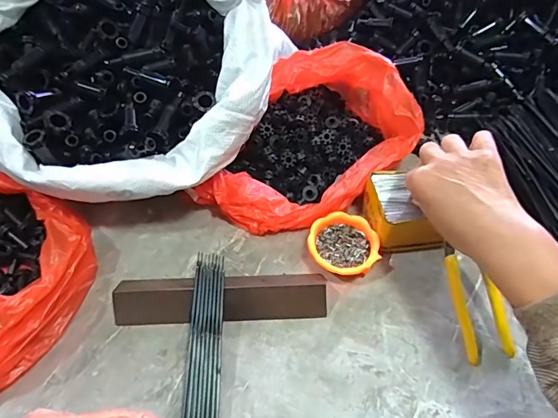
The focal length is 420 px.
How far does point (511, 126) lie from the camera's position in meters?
0.55

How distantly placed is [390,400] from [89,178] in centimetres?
36.6

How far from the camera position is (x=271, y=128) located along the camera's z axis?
1.795ft

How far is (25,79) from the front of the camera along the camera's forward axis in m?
0.47

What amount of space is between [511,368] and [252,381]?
0.25 meters

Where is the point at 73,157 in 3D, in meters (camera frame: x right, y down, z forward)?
(-0.227, -0.058, 0.466)

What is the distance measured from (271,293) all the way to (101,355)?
17.8cm

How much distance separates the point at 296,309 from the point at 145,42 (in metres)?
0.37

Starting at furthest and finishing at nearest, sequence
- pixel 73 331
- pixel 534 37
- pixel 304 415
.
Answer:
pixel 534 37
pixel 73 331
pixel 304 415

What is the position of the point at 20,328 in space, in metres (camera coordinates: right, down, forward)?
(-0.238, 0.109, 0.394)

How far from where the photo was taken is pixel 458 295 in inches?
16.90

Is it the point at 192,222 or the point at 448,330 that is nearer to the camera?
the point at 448,330

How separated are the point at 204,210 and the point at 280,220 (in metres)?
0.10

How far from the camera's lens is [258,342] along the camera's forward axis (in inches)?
17.01

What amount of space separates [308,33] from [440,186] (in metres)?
0.45

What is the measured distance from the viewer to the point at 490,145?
1.286ft

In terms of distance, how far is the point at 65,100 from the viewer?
0.47 metres

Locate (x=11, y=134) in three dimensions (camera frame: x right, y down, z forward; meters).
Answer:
(-0.275, -0.077, 0.430)

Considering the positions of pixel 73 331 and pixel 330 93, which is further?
pixel 330 93

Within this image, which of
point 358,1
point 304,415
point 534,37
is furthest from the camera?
point 358,1

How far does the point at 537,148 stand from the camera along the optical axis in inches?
20.79

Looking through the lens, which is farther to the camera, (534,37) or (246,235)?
(534,37)

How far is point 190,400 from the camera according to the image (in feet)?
1.28
